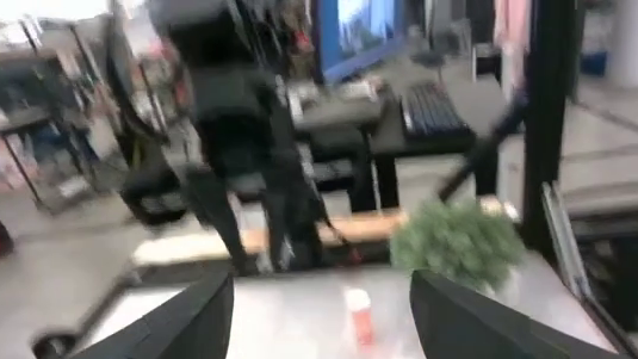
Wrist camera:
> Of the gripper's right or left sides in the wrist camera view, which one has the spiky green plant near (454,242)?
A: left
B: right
B
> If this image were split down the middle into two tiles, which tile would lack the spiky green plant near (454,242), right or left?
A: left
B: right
A
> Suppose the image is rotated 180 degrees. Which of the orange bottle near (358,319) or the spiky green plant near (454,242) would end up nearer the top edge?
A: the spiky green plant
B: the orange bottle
B
